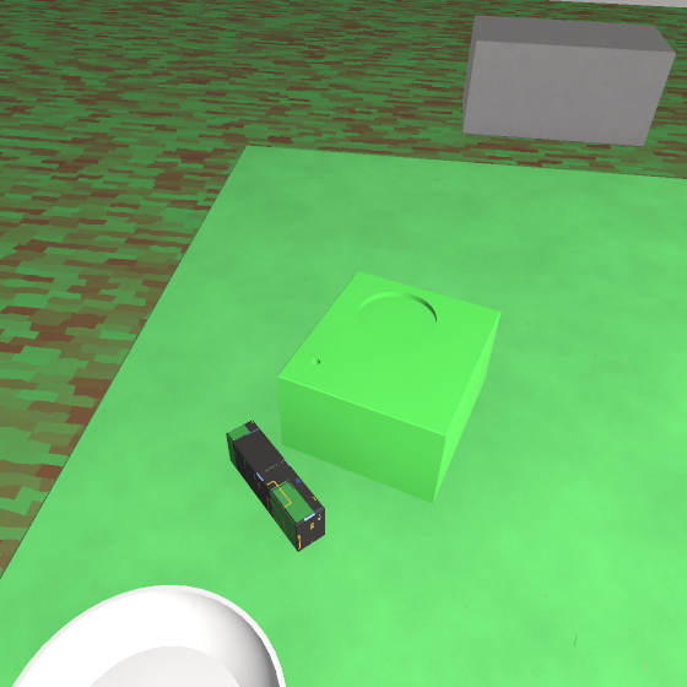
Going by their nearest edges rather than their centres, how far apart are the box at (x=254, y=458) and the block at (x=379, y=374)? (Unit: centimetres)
1.4 cm

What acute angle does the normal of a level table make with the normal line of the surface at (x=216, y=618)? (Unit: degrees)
62°

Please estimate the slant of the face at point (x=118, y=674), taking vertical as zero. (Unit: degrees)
90°

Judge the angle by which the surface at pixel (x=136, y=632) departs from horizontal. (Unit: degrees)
47°

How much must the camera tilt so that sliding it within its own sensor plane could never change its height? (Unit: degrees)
48°

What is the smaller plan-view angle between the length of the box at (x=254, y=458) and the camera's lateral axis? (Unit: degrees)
54°

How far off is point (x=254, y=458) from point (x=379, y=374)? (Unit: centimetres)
7.9 cm

